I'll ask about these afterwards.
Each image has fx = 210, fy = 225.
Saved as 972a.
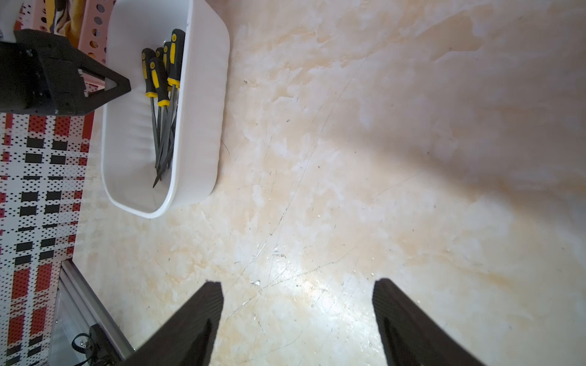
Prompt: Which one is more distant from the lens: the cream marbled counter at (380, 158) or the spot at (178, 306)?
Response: The spot at (178, 306) is the more distant one.

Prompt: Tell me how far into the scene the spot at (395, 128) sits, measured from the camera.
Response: Roughly 17.2 cm from the viewpoint.

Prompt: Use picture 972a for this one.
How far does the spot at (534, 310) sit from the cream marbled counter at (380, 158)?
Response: Around 13.5 cm, point to point.

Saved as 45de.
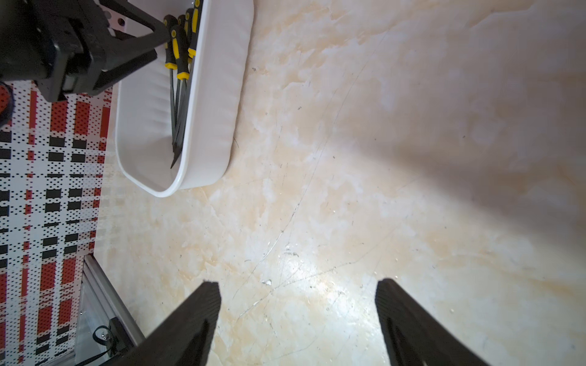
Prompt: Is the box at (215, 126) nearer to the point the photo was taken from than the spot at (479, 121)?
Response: no

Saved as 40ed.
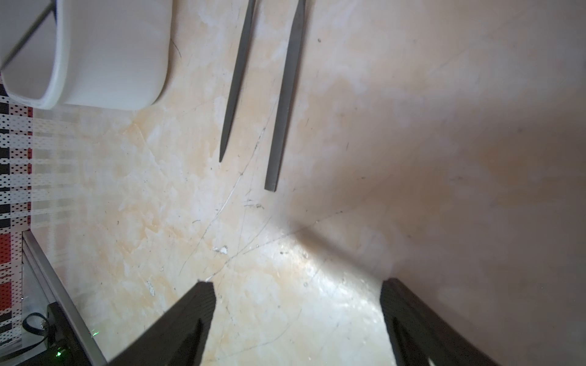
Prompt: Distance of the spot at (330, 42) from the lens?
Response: 10.7 cm from the camera.

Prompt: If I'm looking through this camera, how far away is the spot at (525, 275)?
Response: Approximately 7.8 cm.

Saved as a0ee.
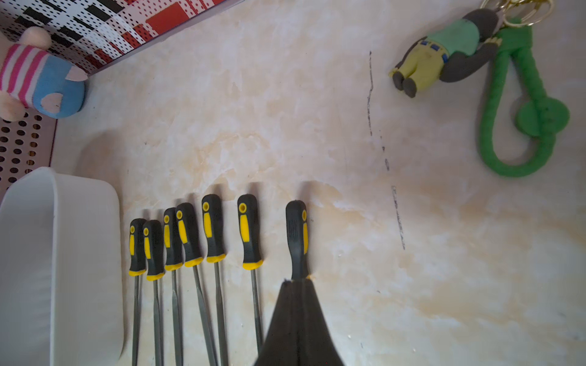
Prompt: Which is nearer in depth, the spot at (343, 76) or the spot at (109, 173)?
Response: Looks like the spot at (343, 76).

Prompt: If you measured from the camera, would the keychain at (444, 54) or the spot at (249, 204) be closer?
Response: Going with the keychain at (444, 54).

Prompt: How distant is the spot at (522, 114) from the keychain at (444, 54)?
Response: Estimated: 5.9 cm.

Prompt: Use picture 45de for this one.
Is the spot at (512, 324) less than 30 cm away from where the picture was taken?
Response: yes

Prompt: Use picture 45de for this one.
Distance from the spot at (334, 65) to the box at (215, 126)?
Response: Around 12.8 cm.

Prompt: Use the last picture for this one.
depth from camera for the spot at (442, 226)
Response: Approximately 13.9 cm.

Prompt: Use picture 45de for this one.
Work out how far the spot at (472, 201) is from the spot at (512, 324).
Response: They're about 7.2 cm apart.

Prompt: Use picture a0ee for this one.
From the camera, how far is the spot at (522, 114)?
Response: Approximately 12.5 cm.

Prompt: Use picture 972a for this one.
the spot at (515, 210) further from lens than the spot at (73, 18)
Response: no

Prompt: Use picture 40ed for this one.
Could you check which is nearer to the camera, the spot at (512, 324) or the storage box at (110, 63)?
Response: The spot at (512, 324) is nearer the lens.

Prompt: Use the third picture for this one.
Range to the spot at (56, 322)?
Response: It's about 32.4 cm away.

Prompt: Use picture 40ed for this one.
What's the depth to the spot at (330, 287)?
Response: About 11.4 cm from the camera.

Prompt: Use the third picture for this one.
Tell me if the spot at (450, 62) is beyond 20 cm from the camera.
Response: no

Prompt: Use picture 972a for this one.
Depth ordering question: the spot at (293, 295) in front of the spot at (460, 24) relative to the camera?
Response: no

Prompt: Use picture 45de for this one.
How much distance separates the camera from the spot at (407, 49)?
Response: 15.3 cm or so.

